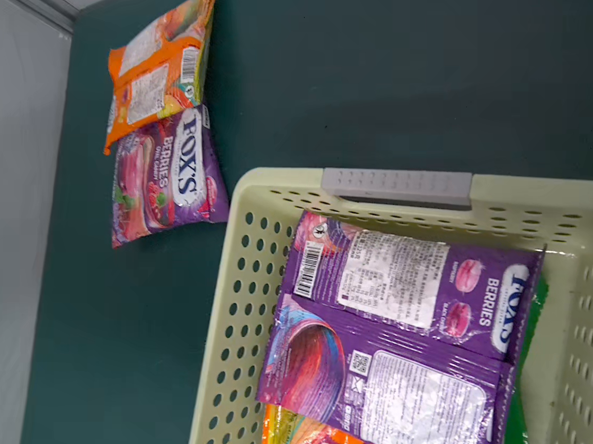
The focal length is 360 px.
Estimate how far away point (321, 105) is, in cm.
31.3
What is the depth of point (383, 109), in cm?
28.4
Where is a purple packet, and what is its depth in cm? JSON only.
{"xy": [388, 349], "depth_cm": 21.2}
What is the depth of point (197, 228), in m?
0.372
